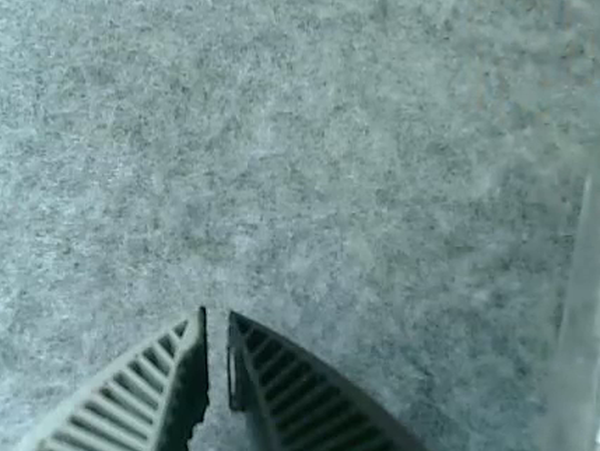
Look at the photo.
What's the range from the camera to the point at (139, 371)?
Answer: 4.4 in
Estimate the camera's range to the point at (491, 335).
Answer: 6.3 in
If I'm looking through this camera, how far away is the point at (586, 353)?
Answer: 6.0 in
